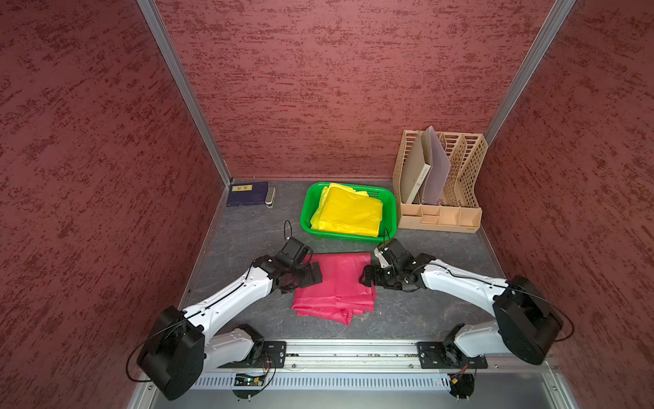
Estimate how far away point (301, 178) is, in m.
1.258
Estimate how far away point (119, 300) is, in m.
0.641
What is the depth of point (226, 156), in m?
1.159
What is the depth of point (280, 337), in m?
0.790
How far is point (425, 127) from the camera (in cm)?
101.1
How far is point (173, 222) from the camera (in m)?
0.857
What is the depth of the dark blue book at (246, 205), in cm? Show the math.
True size ≈ 18.1 cm
Edges: (226, 206), (266, 204)
Apparent size = √((266 - 226)² + (206 - 204)²) = 40 px
Focal length ≈ 250 px
Depth = focal length · true size / apparent size = 250 · 18.1 / 40 = 113.1 cm
